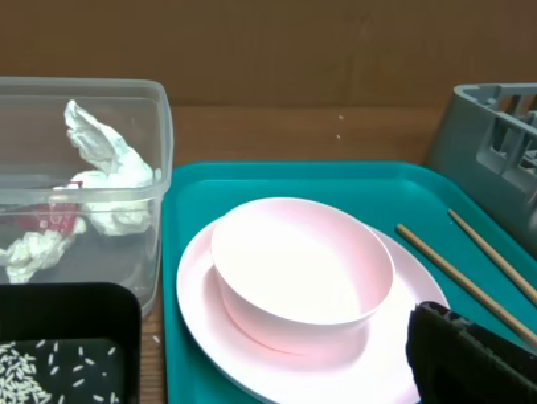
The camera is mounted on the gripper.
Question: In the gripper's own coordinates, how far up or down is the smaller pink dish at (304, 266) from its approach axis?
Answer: down 13.5 centimeters

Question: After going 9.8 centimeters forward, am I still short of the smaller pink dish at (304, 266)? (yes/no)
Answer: yes

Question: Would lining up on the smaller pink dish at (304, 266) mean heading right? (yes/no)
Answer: yes

